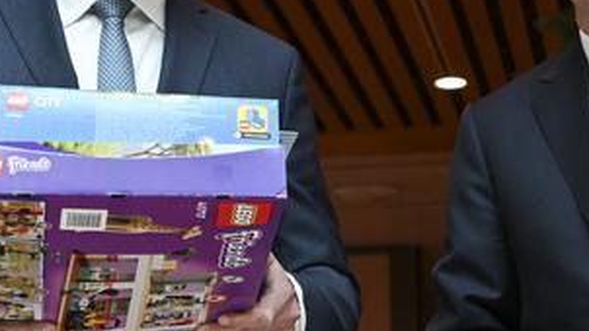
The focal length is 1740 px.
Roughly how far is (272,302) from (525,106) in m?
0.68

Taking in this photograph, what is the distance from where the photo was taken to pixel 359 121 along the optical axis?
1127 centimetres

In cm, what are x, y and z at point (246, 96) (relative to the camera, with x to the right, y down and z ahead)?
(-7, -10, 253)

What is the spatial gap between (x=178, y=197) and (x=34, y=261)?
0.61 ft

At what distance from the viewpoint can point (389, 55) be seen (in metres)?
9.65

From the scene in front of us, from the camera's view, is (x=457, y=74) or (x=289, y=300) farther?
(x=457, y=74)

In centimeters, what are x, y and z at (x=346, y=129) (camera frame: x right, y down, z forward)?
(34, -24, 1145)

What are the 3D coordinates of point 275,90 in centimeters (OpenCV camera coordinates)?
(-3, -11, 256)

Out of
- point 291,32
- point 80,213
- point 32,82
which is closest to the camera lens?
point 80,213

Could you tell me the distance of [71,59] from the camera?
2454 millimetres

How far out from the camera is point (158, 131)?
201 cm

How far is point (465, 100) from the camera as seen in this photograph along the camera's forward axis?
1073cm

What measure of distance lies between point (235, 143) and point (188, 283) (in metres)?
0.17

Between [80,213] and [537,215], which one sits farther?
[537,215]

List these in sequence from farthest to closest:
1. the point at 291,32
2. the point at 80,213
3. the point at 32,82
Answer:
1. the point at 291,32
2. the point at 32,82
3. the point at 80,213

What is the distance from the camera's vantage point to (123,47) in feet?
8.13

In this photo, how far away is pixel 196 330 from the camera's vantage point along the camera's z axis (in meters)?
2.12

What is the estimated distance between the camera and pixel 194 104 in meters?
2.03

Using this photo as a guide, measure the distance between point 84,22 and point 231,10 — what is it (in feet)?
21.5

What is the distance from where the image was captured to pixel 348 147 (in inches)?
453

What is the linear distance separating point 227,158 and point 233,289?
0.65 ft

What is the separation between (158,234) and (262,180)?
131mm

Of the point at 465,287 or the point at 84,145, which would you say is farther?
the point at 465,287
